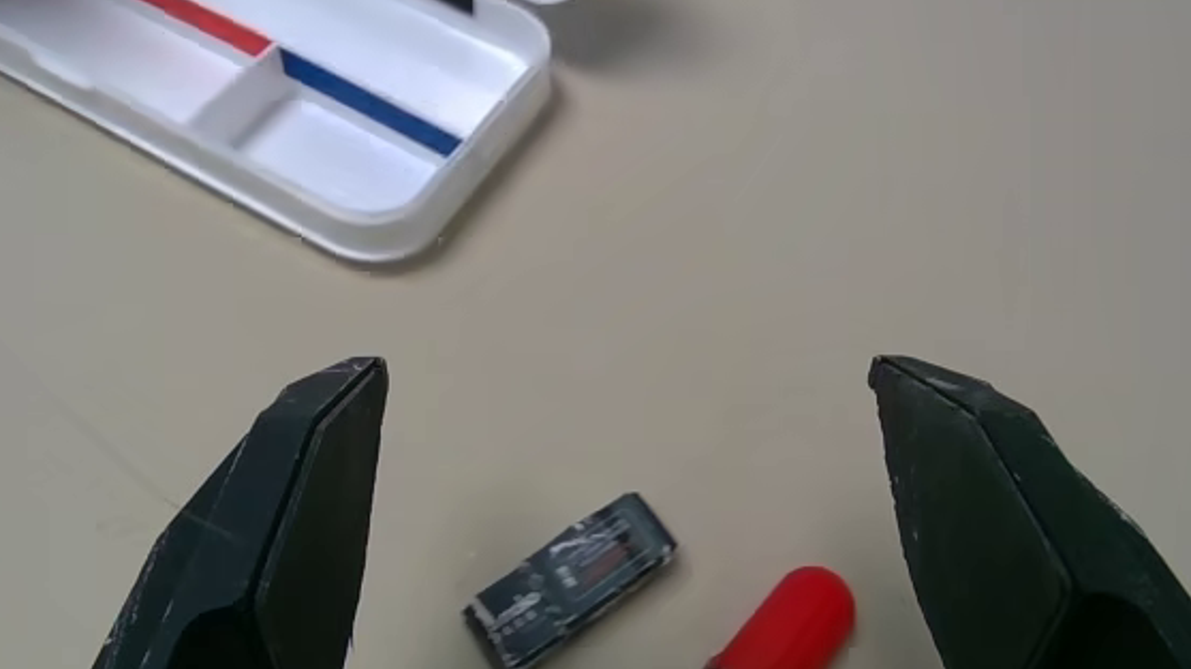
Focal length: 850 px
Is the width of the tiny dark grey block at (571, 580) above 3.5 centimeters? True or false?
false

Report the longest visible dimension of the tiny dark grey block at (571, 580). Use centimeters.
4.3

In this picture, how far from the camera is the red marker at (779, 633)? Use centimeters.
16.6

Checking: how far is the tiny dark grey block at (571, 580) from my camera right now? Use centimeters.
16.3

